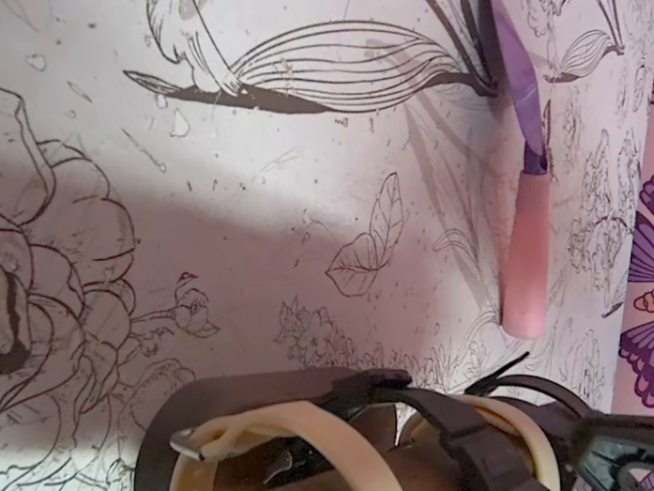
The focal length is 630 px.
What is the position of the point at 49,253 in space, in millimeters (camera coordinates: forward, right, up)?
(156, -71, -2)

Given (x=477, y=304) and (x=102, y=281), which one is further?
(x=477, y=304)

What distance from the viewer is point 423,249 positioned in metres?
0.328

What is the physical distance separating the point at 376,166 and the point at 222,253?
10.0cm

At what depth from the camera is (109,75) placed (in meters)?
0.165

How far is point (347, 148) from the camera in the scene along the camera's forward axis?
0.862 feet

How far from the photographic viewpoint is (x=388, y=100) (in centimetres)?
28.5

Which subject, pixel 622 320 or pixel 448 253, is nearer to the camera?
pixel 448 253

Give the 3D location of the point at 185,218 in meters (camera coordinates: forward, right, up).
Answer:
(0.193, -0.045, 0.008)

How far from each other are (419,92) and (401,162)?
0.117 ft

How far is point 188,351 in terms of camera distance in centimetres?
20.0

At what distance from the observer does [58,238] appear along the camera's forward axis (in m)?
0.158

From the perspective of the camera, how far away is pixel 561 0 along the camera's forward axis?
1.563ft

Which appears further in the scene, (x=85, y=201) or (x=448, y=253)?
(x=448, y=253)

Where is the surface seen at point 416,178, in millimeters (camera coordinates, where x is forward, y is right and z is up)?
(316, 42, 32)

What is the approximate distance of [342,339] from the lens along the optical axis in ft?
0.897

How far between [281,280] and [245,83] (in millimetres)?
69

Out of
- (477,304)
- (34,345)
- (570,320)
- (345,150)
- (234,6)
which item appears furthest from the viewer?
(570,320)

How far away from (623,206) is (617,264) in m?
0.060

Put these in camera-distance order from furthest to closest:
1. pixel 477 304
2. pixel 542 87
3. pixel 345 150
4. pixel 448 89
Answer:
pixel 542 87
pixel 477 304
pixel 448 89
pixel 345 150

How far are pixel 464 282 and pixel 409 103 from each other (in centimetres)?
11.9

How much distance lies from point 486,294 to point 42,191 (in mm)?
307

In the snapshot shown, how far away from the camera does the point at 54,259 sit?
6.20 inches
